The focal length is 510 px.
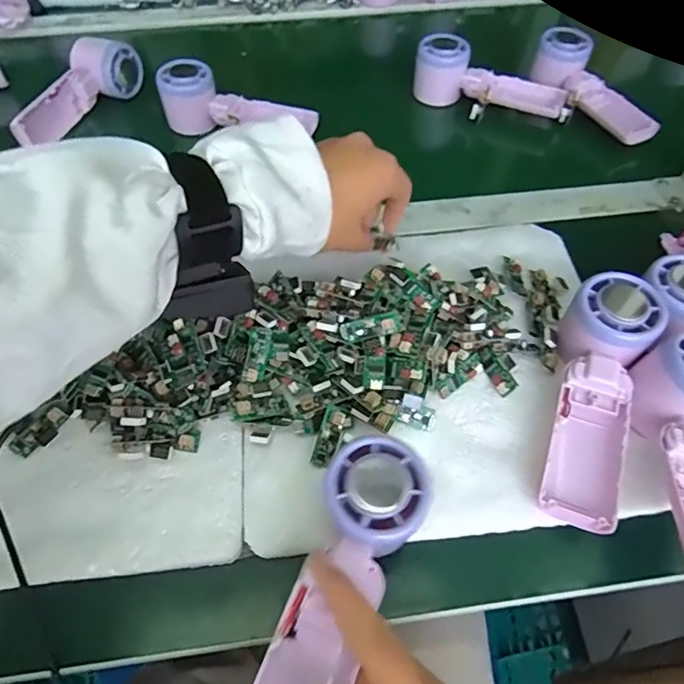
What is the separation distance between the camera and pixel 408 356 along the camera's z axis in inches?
13.23

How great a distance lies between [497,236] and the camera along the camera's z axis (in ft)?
1.44

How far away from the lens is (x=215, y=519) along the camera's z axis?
305mm

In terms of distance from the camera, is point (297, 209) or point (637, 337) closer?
point (297, 209)

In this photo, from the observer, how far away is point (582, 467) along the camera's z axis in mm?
306

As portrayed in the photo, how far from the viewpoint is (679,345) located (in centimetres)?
31.7

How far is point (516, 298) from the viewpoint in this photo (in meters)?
0.40

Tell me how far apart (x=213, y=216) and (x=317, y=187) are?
6.2 cm

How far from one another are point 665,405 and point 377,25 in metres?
0.65

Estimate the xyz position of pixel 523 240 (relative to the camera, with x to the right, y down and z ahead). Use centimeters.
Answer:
(15.4, -8.7, 43.1)

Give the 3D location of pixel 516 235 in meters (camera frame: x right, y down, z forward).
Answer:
(0.150, -0.091, 0.435)

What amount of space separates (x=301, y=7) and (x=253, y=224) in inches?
22.99

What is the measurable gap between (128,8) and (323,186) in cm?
62.5

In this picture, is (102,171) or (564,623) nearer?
(102,171)

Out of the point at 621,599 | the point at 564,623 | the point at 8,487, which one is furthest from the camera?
the point at 621,599

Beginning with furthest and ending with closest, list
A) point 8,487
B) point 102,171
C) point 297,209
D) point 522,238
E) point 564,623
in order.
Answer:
1. point 564,623
2. point 522,238
3. point 8,487
4. point 297,209
5. point 102,171

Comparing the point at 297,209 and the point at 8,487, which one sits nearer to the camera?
the point at 297,209

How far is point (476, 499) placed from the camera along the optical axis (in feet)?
1.03

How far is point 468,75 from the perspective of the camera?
546 millimetres

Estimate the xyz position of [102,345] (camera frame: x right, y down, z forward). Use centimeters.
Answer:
(-11.5, 0.2, 24.4)

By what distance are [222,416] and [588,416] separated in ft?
0.78

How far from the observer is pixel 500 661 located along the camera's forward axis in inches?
33.13

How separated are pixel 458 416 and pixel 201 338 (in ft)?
0.59
